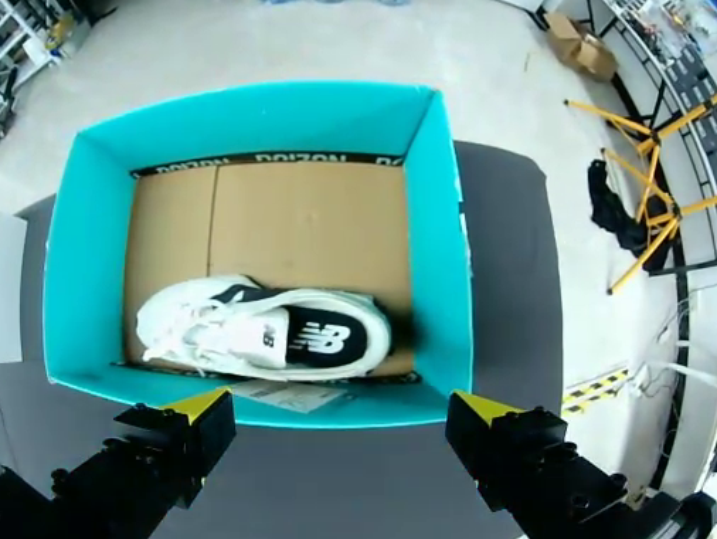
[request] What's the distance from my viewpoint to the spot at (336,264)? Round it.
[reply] 14 inches
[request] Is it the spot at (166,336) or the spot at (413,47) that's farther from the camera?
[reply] The spot at (413,47)
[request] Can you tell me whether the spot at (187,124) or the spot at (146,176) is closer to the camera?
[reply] The spot at (187,124)
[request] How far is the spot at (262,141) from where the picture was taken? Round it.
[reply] 13 inches
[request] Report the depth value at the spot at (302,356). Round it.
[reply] 11 inches
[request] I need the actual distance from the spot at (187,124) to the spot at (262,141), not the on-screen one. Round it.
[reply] 4 inches
